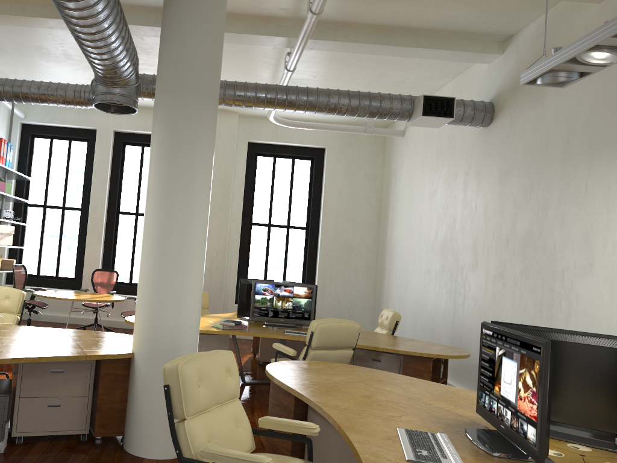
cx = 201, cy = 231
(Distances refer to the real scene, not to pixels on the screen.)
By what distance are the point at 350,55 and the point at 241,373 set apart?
4.49 metres

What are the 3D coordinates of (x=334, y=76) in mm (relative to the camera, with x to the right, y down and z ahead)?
(2030, -2360, 8160)

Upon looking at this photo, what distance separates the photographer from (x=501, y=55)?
6.53 m

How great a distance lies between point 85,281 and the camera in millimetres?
10646

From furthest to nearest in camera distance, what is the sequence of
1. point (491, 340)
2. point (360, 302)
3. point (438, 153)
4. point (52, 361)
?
point (360, 302), point (438, 153), point (52, 361), point (491, 340)

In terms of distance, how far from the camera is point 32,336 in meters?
4.48

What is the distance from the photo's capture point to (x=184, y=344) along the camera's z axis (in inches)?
159

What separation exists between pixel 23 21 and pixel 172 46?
138 inches

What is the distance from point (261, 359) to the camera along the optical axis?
7.91 m

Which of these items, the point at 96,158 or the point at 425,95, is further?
the point at 96,158

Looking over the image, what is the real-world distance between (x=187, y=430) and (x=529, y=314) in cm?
463

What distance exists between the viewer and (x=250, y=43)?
22.4ft

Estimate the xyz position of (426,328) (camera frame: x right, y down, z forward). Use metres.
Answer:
(3.38, 1.47, 8.05)

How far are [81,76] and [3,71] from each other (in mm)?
1353

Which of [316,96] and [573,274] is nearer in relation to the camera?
[573,274]

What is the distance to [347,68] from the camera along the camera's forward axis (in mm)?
7778

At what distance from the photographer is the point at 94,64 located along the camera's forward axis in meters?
5.31

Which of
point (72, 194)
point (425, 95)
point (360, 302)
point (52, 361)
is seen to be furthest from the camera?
point (72, 194)

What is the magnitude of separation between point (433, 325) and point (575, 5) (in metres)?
4.44

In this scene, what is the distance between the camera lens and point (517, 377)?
243 centimetres

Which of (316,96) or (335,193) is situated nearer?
(316,96)

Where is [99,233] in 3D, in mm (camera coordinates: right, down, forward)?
(-2054, 42, 10695)

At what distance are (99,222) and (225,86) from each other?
4.96 meters
